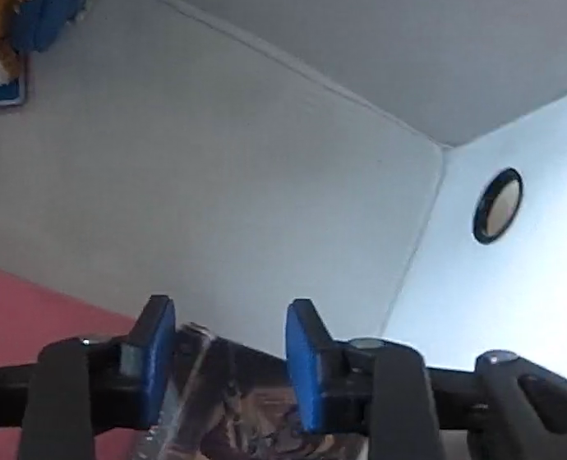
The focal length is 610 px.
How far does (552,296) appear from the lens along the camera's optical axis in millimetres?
133

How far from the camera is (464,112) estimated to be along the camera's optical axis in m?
0.193

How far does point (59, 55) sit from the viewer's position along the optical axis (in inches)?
7.55

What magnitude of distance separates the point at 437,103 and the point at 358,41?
0.116 feet

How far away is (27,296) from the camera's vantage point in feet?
0.526

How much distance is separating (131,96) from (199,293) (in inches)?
2.73

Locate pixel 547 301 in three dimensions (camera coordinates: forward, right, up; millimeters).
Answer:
(134, 61, -17)

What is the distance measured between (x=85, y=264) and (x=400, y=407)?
135mm

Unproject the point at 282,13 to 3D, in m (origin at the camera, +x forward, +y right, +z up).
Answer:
(0.185, 0.000, 0.068)

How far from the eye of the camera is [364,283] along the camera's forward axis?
0.212 m

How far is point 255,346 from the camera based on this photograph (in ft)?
0.659

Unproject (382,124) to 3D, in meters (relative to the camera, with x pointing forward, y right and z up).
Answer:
(0.220, 0.036, 0.038)

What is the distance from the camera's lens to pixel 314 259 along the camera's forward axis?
209 millimetres

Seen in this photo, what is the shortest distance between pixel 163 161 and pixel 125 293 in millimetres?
45

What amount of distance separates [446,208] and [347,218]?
3.5 centimetres

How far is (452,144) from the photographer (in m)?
0.221

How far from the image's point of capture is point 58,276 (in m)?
0.186

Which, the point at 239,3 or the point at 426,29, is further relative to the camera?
the point at 239,3

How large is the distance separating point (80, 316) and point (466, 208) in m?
0.124
